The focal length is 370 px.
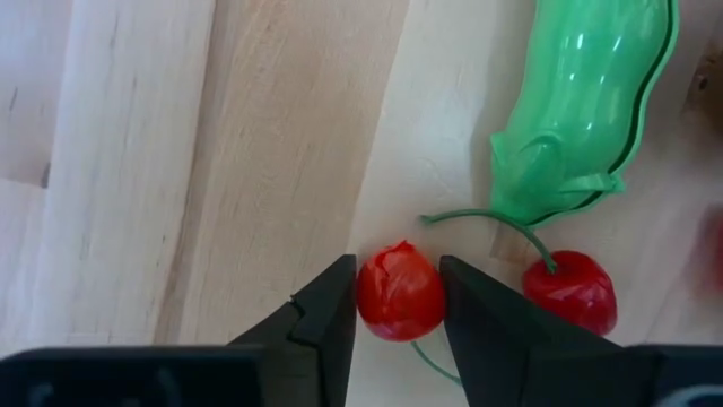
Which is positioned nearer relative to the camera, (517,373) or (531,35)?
(517,373)

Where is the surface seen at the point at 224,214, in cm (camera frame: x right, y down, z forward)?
(-4.1, 0.2, 10.7)

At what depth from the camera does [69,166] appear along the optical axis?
0.334ft

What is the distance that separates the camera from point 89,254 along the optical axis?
10.6 cm

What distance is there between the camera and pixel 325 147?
0.105 m

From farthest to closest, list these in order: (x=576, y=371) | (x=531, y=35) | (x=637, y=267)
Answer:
(x=637, y=267) → (x=531, y=35) → (x=576, y=371)

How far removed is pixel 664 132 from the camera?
11.0cm

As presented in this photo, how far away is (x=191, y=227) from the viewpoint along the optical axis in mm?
107

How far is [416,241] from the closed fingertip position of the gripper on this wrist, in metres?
0.010

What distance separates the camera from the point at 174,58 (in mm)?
99

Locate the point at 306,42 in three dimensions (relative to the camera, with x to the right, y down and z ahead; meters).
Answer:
(-0.016, -0.045, 0.100)

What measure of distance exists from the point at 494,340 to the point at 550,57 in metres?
0.066

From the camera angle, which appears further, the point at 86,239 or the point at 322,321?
the point at 86,239

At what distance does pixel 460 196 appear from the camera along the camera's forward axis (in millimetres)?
109

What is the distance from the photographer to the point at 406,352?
117 millimetres

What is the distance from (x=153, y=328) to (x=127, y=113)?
6.4 cm

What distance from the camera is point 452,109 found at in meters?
0.105

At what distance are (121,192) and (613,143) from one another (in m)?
0.130

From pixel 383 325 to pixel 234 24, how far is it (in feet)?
0.296

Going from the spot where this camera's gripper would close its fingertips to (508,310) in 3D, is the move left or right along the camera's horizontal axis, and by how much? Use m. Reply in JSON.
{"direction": "right", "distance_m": 0.018}

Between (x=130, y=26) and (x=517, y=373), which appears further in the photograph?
(x=130, y=26)

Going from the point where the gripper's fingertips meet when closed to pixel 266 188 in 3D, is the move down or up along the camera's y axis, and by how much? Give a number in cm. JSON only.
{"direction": "up", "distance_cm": 2.5}

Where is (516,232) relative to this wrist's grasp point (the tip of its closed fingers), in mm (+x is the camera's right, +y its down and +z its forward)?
(37, -11, 3)

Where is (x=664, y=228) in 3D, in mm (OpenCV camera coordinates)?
(95, 7, 115)

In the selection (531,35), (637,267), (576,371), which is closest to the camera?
(576,371)

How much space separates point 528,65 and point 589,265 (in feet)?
0.185

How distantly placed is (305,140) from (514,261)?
2.90 inches
